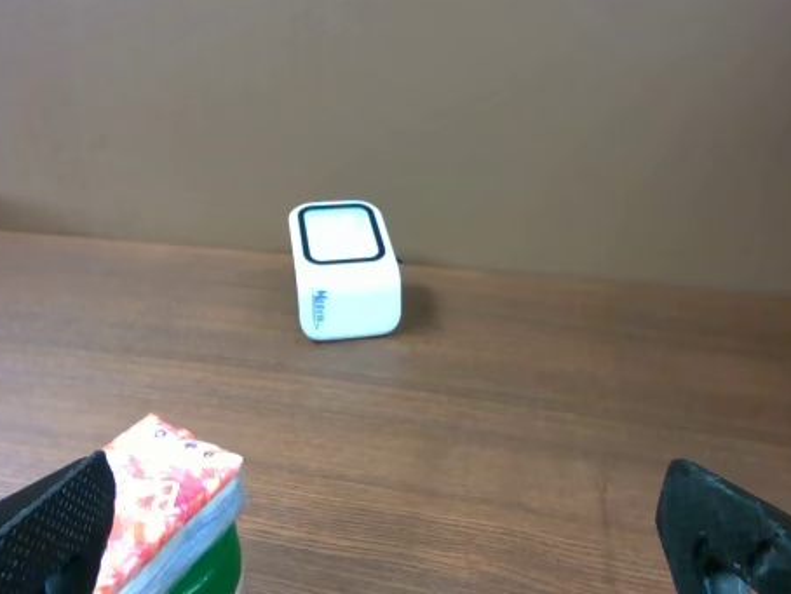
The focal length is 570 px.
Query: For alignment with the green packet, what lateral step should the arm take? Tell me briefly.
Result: Best guess: 5.7 cm left.
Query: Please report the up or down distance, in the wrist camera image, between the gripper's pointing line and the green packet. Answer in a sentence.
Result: Move 9.8 cm down.
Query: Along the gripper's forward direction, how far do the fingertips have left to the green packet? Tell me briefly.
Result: Around 6.7 cm forward.
